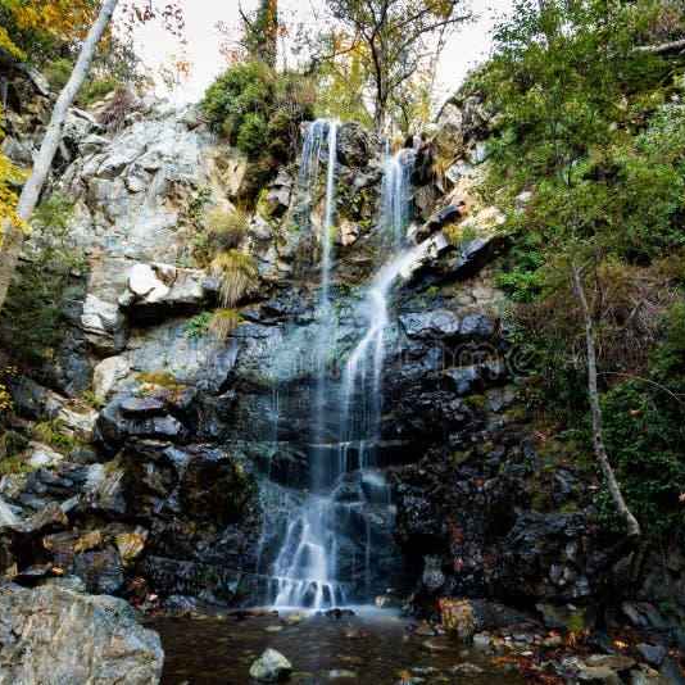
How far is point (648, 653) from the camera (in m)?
4.586
